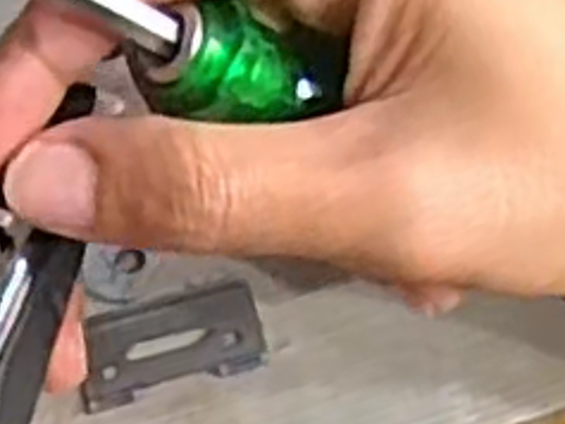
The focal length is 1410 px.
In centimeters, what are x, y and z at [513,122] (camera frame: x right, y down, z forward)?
(3.8, -1.5, 23.2)

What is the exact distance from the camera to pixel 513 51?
9.18 inches

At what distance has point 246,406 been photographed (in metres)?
0.305

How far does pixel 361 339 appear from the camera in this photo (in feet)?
1.023

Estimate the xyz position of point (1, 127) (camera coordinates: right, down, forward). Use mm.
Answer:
(-48, -14, 240)

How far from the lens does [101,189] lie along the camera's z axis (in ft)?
0.789

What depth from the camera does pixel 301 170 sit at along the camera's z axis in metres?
0.234

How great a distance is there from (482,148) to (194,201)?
4.8 centimetres

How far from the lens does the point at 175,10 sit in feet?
0.771

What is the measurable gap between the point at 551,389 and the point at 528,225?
74 mm

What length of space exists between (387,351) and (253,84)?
0.091 m

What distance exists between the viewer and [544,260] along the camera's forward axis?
241mm

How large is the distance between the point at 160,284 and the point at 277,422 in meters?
0.042

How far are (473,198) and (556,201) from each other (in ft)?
0.048

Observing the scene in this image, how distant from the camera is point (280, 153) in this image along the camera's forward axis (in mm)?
235

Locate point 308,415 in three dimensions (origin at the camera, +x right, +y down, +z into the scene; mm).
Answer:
(6, 44, 304)

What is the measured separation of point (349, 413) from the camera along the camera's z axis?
0.304 m
